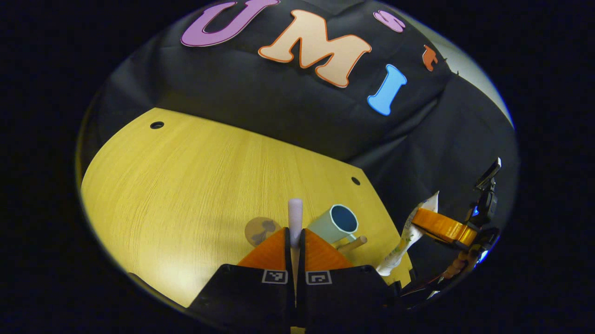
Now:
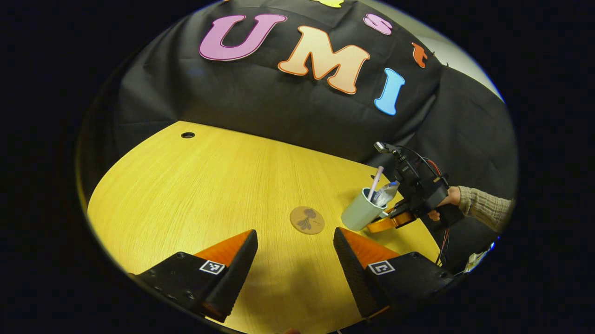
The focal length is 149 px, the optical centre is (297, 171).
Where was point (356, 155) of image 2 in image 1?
[340, 152]
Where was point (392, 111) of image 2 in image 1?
[386, 111]
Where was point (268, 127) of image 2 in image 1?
[242, 118]
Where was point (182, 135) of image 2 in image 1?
[151, 125]
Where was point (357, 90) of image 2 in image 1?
[349, 83]
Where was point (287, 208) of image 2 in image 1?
[243, 218]
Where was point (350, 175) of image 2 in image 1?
[328, 177]
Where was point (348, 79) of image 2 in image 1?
[341, 70]
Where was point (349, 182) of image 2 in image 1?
[325, 186]
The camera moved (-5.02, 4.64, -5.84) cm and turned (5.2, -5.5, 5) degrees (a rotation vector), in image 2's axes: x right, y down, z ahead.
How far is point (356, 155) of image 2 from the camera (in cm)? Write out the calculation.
Same point in image 1: (340, 152)
Lens distortion: small
Without the rotation = (340, 152) rotated by (-5.2, 5.5, -5) degrees = (354, 161)
Disparity in y = 161 − 155 = 6 px, too small to triangulate
Depth by eye ≈ 75.8 cm
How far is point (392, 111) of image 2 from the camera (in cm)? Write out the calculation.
Same point in image 1: (386, 111)
Lens distortion: too large to triangulate
Depth by eye ≈ 59.9 cm
